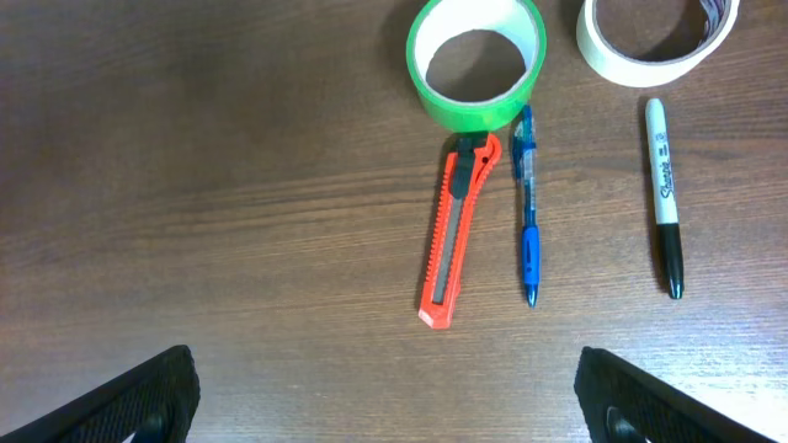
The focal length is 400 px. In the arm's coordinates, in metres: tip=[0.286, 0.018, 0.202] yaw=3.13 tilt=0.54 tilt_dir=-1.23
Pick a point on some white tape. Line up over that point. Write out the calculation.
White tape: pixel (633, 73)
Where the gripper would land: (447, 288)
Gap right in the picture ≈ 0.126 m
Gap up in the picture ≈ 0.148 m
Picture right, in the arm's axes = (cos(yaw), sin(yaw)) = (cos(3.13), sin(3.13)) = (-1.000, 0.012)
Picture up, in the arm's axes = (-sin(yaw), cos(yaw)) = (-0.012, -1.000)
Move = gap right × picture right + gap up × picture up = 0.126 × (-1.000, 0.012) + 0.148 × (-0.012, -1.000) = (-0.128, -0.146) m
New position = tip + move = (0.286, 0.018) + (-0.128, -0.146) = (0.158, -0.128) m
Length of the move = √((-0.128)² + (-0.146)²) = 0.194 m
Lined up before the move (within 0.02 m)? 0.194 ≥ 0.02, so no
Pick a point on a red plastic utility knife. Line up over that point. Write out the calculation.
Red plastic utility knife: pixel (474, 158)
Where the gripper would land: (447, 288)
Gap right in the picture ≈ 0.020 m
Gap up in the picture ≈ 0.096 m
Picture right, in the arm's axes = (cos(yaw), sin(yaw)) = (cos(3.13), sin(3.13)) = (-1.000, 0.012)
Picture up, in the arm's axes = (-sin(yaw), cos(yaw)) = (-0.012, -1.000)
Move = gap right × picture right + gap up × picture up = 0.020 × (-1.000, 0.012) + 0.096 × (-0.012, -1.000) = (-0.021, -0.096) m
New position = tip + move = (0.286, 0.018) + (-0.021, -0.096) = (0.265, -0.078) m
Length of the move = √((-0.021)² + (-0.096)²) = 0.098 m
Lined up before the move (within 0.02 m)? 0.098 ≥ 0.02, so no
